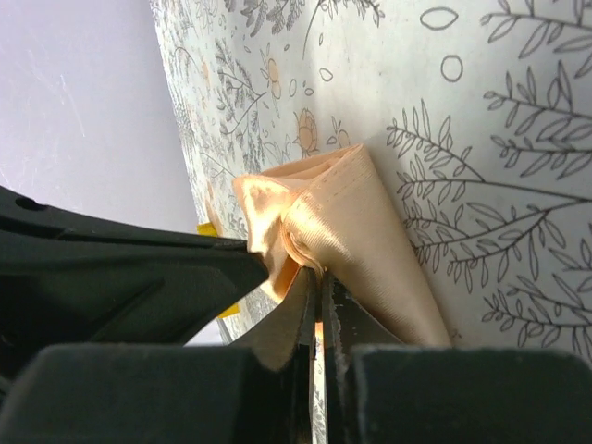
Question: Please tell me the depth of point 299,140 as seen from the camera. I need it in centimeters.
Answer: 17.3 cm.

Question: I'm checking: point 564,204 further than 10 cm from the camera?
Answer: No.

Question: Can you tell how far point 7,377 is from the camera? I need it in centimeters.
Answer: 12.1 cm.

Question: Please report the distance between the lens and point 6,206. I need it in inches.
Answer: 5.2 in.

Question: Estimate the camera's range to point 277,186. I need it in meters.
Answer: 0.130 m.

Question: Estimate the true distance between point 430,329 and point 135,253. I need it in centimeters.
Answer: 9.4 cm.

